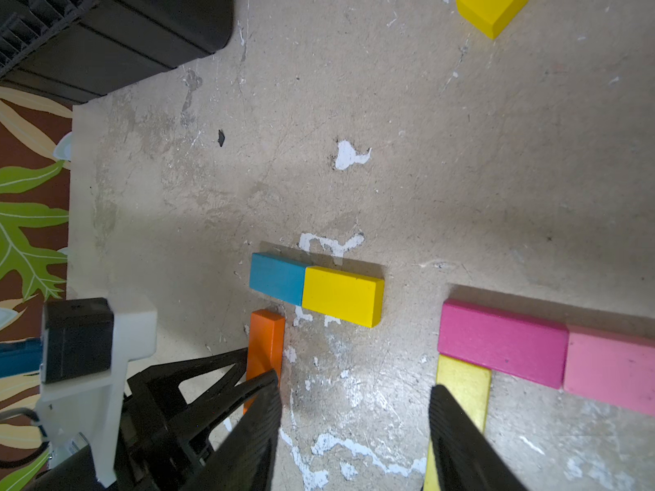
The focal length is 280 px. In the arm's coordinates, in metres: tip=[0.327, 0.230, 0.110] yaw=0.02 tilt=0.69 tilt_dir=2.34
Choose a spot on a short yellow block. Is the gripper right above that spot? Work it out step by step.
Short yellow block: pixel (486, 23)
Spot straight below the gripper: (427, 331)
Error right in the image ~ 0.035 m
Error up in the image ~ 0.166 m
Image right, in the arm's axes = (cos(yaw), sin(yaw)) = (cos(0.02), sin(0.02)) = (1.000, 0.020)
Image up, in the arm's axes = (-sin(yaw), cos(yaw)) = (-0.020, 1.000)
Move = error right * image right + error up * image up = 0.035 * (1.000, 0.020) + 0.166 * (-0.020, 1.000) = (0.032, 0.167) m
Target = tip + move = (0.327, 0.230) + (0.032, 0.167) = (0.359, 0.397) m
Length of the move = sqrt(0.032**2 + 0.167**2) = 0.170 m
Lined up (within 0.02 m)? 0.170 >= 0.02, so no
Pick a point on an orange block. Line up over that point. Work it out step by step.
Orange block: pixel (267, 323)
Spot straight below the gripper: (427, 331)
Error right in the image ~ -0.131 m
Error up in the image ~ -0.009 m, ignoring height (the point only appears above the landing spot because of the viewpoint)
Image right, in the arm's axes = (cos(yaw), sin(yaw)) = (cos(0.02), sin(0.02)) = (1.000, 0.020)
Image up, in the arm's axes = (-sin(yaw), cos(yaw)) = (-0.020, 1.000)
Move = error right * image right + error up * image up = -0.131 * (1.000, 0.020) + (-0.009) * (-0.020, 1.000) = (-0.131, -0.012) m
Target = tip + move = (0.327, 0.230) + (-0.131, -0.012) = (0.196, 0.218) m
Length of the move = sqrt((-0.131)**2 + (-0.012)**2) = 0.132 m
Lined up already (within 0.02 m)? 0.132 >= 0.02, so no
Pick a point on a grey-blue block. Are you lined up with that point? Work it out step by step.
Grey-blue block: pixel (276, 273)
Spot straight below the gripper: (427, 331)
Error right in the image ~ -0.119 m
Error up in the image ~ 0.030 m
Image right, in the arm's axes = (cos(yaw), sin(yaw)) = (cos(0.02), sin(0.02)) = (1.000, 0.020)
Image up, in the arm's axes = (-sin(yaw), cos(yaw)) = (-0.020, 1.000)
Move = error right * image right + error up * image up = -0.119 * (1.000, 0.020) + 0.030 * (-0.020, 1.000) = (-0.120, 0.028) m
Target = tip + move = (0.327, 0.230) + (-0.120, 0.028) = (0.207, 0.258) m
Length of the move = sqrt((-0.120)**2 + 0.028**2) = 0.123 m
Lined up (within 0.02 m)? 0.123 >= 0.02, so no
